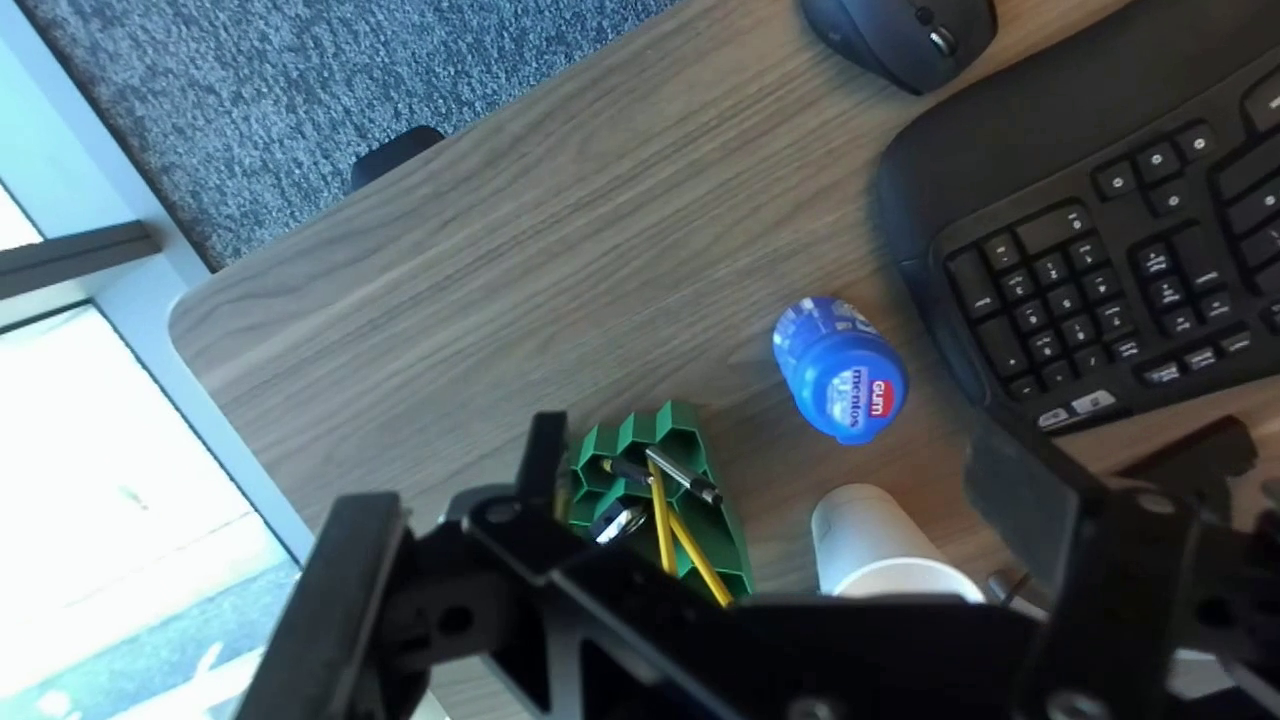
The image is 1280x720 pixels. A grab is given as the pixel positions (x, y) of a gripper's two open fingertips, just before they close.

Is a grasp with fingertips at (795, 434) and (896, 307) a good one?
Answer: Yes

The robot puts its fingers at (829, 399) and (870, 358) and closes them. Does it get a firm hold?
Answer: No

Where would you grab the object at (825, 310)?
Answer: [[777, 408], [906, 332]]

